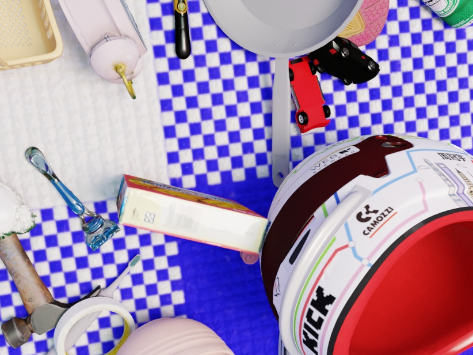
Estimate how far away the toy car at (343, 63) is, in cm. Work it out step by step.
Endpoints: (307, 55), (379, 70)
Actual span ≈ 8.7 cm
Span in pixels = √((379 - 307)² + (70 - 55)²) = 74 px
Focal length ≈ 530 px
Depth = focal length · actual span / span in pixels = 530 · 8.7 / 74 = 62.3 cm
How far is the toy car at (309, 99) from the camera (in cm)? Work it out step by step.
Endpoints: (295, 59), (317, 128)
Actual span ≈ 8.8 cm
Span in pixels = √((317 - 295)² + (128 - 59)²) = 72 px
Depth = focal length · actual span / span in pixels = 530 · 8.8 / 72 = 64.8 cm
